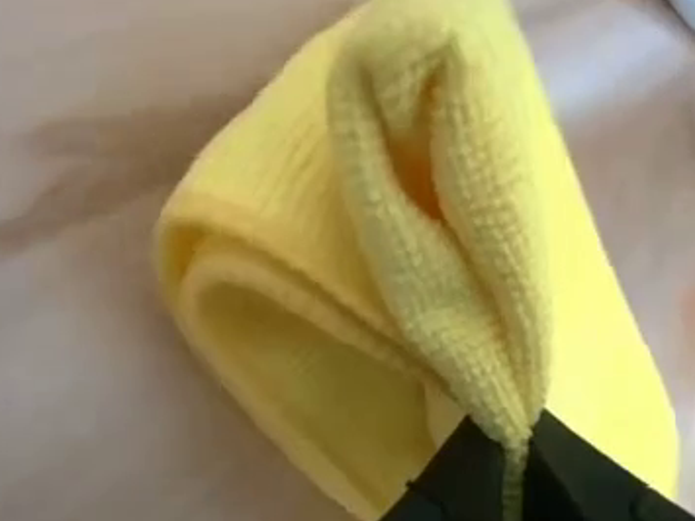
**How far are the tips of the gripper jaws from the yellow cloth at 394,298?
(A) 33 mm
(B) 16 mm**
A

